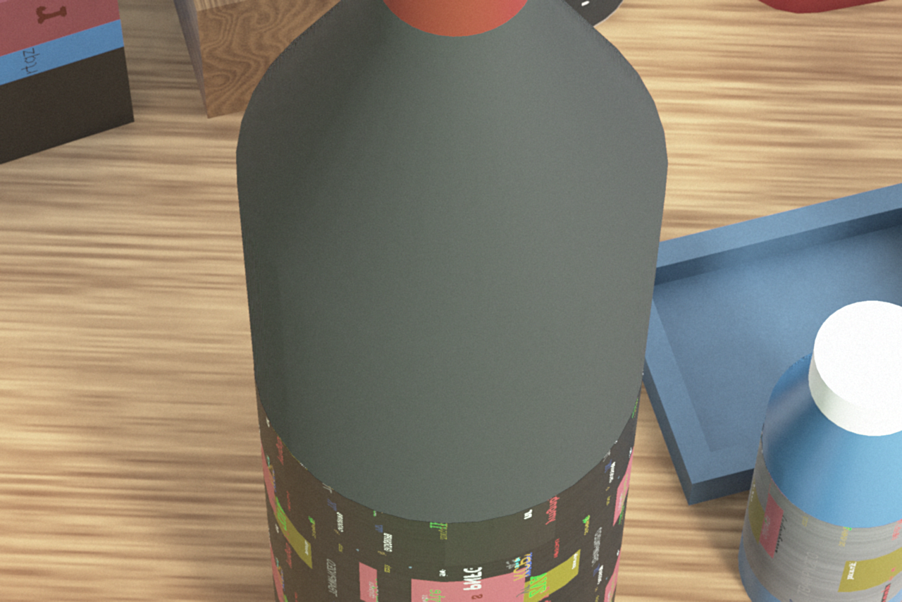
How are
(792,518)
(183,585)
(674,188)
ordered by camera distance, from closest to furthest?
1. (792,518)
2. (183,585)
3. (674,188)

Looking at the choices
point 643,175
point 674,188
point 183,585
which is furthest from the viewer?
point 674,188

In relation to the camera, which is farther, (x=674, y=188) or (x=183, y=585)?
(x=674, y=188)

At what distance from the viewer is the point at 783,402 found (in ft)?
2.513

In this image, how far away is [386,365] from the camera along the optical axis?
0.617 meters

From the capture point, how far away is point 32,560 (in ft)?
2.750

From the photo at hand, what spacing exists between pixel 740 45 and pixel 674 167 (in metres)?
0.049

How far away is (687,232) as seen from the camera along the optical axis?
89.4 centimetres

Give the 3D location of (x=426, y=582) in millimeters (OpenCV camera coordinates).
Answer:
(-5, 64, 698)

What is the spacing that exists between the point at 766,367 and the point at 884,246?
54 millimetres

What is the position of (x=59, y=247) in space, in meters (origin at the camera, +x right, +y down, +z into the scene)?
(-0.113, -0.015, 0.889)

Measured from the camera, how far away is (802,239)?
2.897ft

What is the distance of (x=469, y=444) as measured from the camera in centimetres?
64.1

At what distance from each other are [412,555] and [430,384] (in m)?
0.078

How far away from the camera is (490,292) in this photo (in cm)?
60.0

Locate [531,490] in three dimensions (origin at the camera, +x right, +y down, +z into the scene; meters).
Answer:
(0.017, 0.041, 0.667)

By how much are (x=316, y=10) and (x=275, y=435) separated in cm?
22.8

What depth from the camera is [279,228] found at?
2.004 feet

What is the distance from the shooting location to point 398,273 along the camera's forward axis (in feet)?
1.964

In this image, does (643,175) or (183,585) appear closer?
(643,175)

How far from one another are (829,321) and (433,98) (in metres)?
0.199

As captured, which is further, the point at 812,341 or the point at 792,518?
the point at 812,341

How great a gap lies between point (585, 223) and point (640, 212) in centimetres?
1.7
